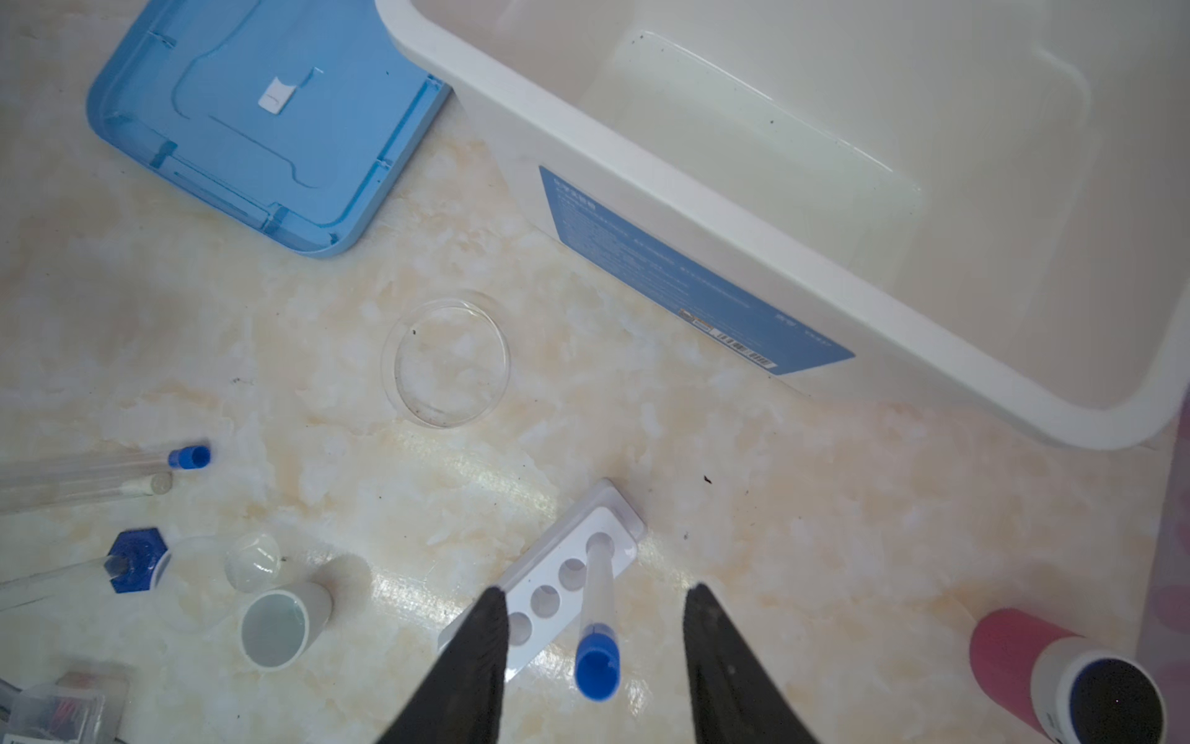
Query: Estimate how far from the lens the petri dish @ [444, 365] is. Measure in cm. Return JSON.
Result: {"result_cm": 31.7}
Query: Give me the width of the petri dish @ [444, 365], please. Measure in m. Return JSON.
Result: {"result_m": 0.097}
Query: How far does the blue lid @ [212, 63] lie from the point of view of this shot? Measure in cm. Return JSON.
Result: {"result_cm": 34.3}
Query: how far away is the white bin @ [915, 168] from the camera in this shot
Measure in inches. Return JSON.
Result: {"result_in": 12.5}
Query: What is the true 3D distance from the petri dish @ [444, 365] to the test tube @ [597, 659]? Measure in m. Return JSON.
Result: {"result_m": 0.232}
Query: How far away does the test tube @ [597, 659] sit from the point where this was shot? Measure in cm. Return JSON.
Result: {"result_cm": 13.8}
